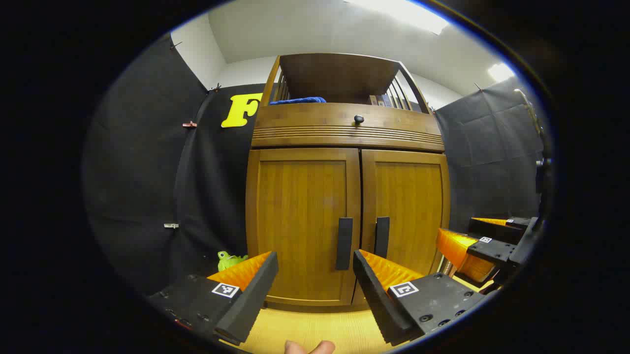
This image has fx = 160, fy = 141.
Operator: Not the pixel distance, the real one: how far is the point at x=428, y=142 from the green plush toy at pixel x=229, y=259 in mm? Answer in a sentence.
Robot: The green plush toy at pixel x=229, y=259 lies at a distance from the point at x=428, y=142 of about 804 mm.
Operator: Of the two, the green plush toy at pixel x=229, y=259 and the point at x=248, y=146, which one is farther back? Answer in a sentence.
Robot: Measured from the camera, the farther of the green plush toy at pixel x=229, y=259 and the point at x=248, y=146 is the point at x=248, y=146.
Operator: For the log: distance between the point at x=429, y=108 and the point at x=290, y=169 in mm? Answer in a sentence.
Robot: A straight line from the point at x=429, y=108 to the point at x=290, y=169 would be 531 mm long.
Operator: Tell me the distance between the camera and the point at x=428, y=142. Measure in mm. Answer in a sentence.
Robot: From where the picture was taken, the point at x=428, y=142 is about 366 mm away.
